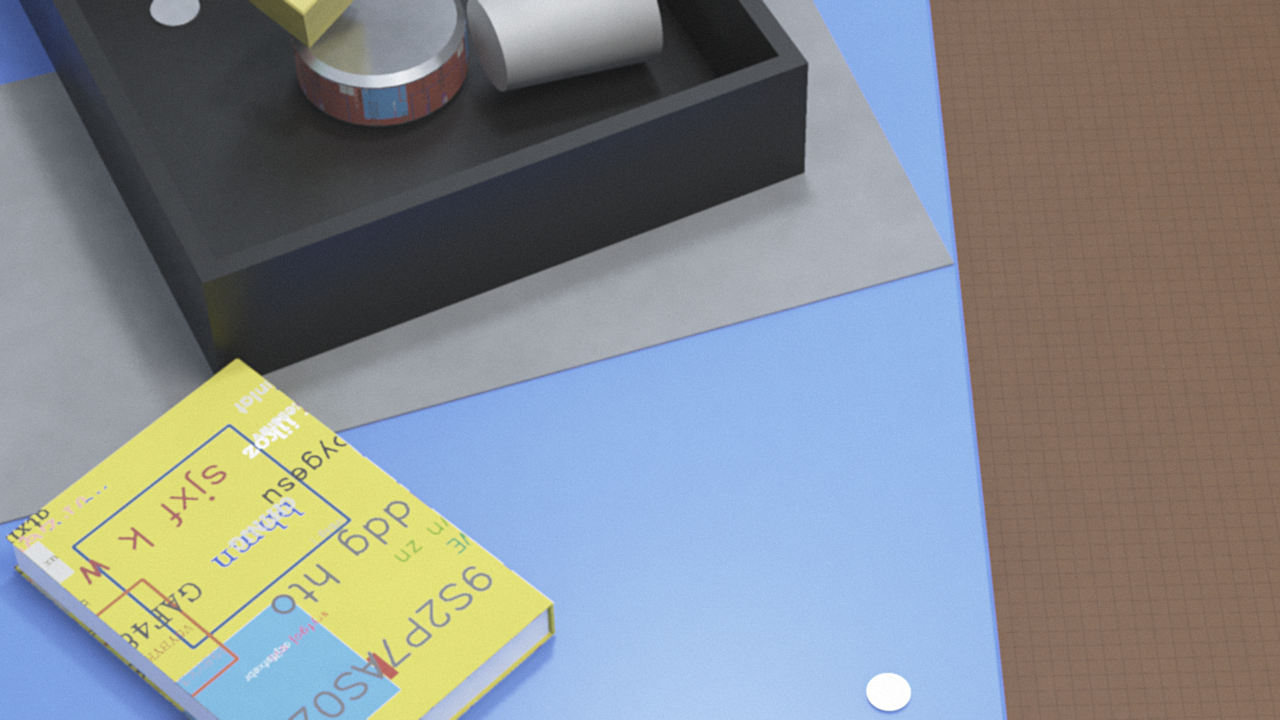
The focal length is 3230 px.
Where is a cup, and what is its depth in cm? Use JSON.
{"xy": [561, 37], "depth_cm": 154.2}
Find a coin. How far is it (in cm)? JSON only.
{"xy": [888, 693], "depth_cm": 136.1}
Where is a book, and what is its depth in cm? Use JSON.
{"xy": [277, 571], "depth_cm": 137.8}
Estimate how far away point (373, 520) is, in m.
1.394
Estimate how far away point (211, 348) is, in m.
1.457
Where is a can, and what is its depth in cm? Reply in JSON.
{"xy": [386, 61], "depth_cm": 155.1}
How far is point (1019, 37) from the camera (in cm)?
262.3
